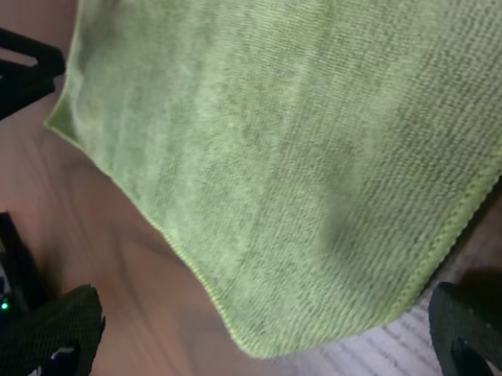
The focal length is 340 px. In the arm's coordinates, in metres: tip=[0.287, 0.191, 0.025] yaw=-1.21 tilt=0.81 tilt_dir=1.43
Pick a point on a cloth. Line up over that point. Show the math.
Cloth: pixel (303, 128)
Where the gripper would land: (333, 276)
Offset right in the image ≈ -0.015 m
Offset up in the image ≈ 0.055 m
Image right, in the arm's axes = (cos(yaw), sin(yaw)) = (cos(-1.21), sin(-1.21)) = (0.353, -0.936)
Image up, in the arm's axes = (-sin(yaw), cos(yaw)) = (0.936, 0.353)
Move = offset right × image right + offset up × image up = -0.015 × (0.353, -0.936) + 0.055 × (0.936, 0.353) = (0.046, 0.033) m
Target = tip + move = (0.287, 0.191) + (0.046, 0.033) = (0.333, 0.224) m
Length of the move = √(0.046² + 0.033²) = 0.057 m
Lined up already (within 0.02 m)? 0.057 ≥ 0.02, so no
